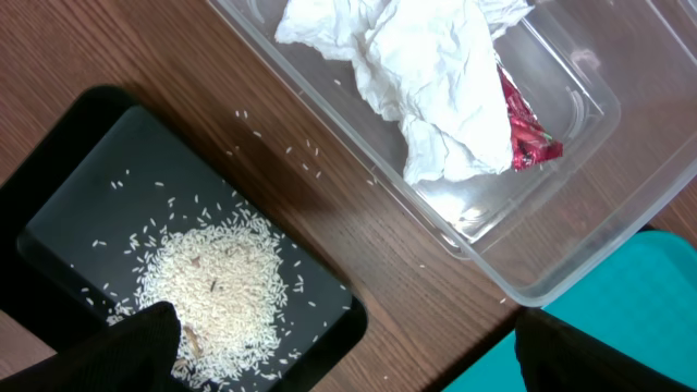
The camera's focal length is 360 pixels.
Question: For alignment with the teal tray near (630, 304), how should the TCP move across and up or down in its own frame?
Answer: right 0.261 meters; down 0.160 meters

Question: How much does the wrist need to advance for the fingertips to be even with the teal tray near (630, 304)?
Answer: 0.178 meters

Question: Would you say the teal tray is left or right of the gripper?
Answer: right

